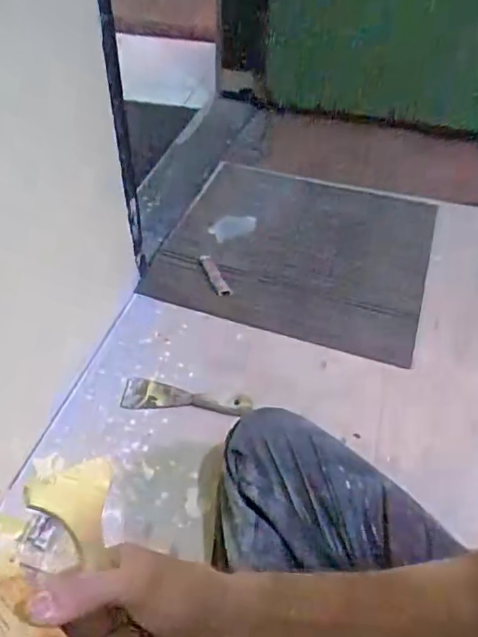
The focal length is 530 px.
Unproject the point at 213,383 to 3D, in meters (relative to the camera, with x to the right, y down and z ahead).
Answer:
(-0.039, 0.101, 0.814)

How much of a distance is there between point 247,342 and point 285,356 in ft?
0.21

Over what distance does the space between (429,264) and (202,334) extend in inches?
20.94

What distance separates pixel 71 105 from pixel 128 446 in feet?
1.71

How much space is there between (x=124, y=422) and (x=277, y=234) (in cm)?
50.7

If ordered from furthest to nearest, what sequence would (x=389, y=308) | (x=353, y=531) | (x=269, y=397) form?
(x=389, y=308)
(x=269, y=397)
(x=353, y=531)

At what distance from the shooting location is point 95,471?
34.0cm

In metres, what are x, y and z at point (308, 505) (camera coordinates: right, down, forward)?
(0.072, 0.197, 0.557)

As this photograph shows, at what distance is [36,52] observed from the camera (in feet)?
2.40

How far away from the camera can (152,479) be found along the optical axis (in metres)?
0.71

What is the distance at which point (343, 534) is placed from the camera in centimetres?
54.2

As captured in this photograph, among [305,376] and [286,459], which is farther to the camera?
[305,376]

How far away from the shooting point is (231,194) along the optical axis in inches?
46.16

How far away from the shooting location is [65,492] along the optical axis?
32.6cm

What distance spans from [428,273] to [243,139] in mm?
586

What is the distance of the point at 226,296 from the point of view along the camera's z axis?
3.191 feet

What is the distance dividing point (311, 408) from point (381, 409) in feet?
0.34

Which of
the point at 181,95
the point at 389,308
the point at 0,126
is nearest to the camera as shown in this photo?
the point at 0,126

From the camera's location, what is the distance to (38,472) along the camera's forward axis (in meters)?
0.71

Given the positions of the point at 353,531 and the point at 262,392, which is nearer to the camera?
the point at 353,531

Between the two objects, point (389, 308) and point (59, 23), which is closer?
point (59, 23)

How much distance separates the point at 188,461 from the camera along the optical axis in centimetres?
73.9

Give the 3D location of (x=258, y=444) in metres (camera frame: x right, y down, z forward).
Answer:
(0.022, 0.144, 0.604)
